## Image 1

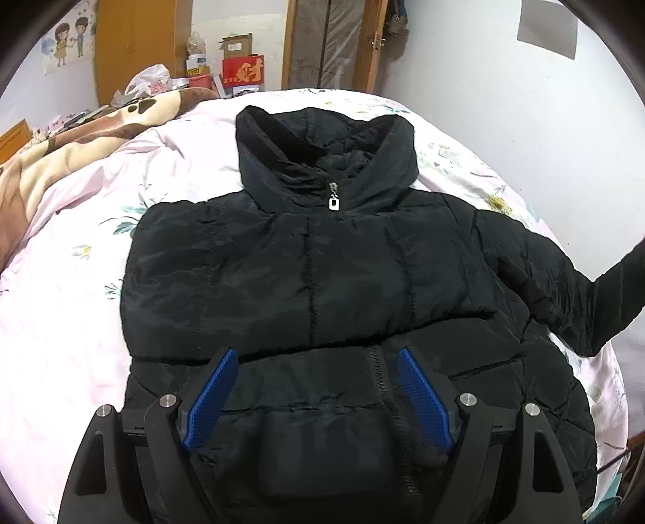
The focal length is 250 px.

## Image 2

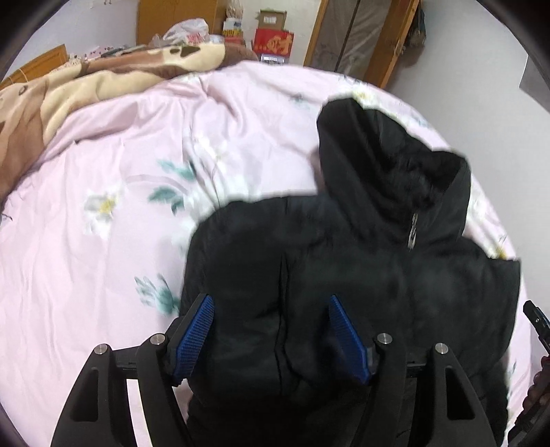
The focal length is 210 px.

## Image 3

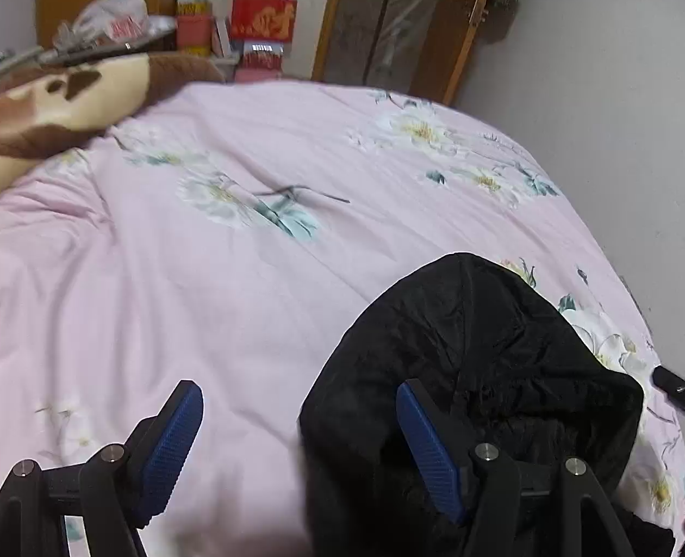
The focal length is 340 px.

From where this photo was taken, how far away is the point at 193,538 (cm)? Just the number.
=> 16.0
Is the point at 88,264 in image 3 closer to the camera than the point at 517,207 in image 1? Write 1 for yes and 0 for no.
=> 1
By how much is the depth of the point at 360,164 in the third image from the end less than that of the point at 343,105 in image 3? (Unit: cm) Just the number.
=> 28.9
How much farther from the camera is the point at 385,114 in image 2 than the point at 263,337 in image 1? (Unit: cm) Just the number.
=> 14.6
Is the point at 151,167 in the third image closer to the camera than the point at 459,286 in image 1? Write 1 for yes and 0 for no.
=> 0
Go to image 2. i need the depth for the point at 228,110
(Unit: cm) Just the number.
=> 36.8
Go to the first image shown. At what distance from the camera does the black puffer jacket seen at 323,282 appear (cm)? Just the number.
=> 21.1
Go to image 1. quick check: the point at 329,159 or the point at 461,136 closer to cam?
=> point at 329,159
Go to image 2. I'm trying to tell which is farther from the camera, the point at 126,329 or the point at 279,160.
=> point at 279,160
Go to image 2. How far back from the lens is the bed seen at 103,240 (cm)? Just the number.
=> 18.8
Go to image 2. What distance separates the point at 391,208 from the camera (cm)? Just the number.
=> 22.6
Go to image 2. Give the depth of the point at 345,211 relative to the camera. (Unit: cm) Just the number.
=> 22.7
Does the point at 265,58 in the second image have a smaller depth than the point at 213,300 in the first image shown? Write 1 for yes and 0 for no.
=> 0
